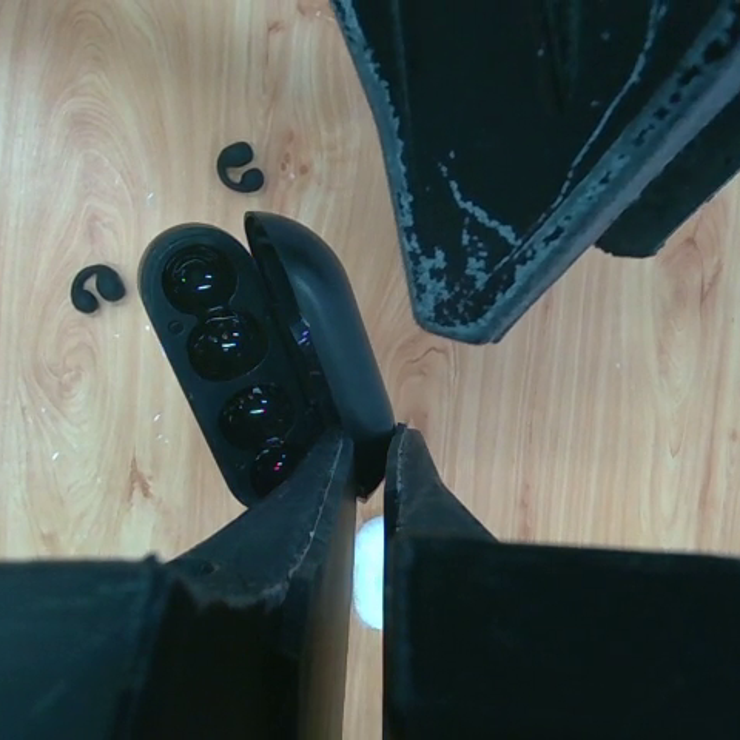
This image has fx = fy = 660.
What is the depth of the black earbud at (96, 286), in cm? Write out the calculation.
True size: about 2.6 cm
Edges: (71, 298), (119, 276)
Apparent size = sqrt((119 - 71)^2 + (298 - 276)^2) = 53 px
Distance = focal length * true size / apparent size = 660 * 2.6 / 53 = 32.4 cm
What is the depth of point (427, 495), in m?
0.101
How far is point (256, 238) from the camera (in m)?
0.127
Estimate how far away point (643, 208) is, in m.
0.111
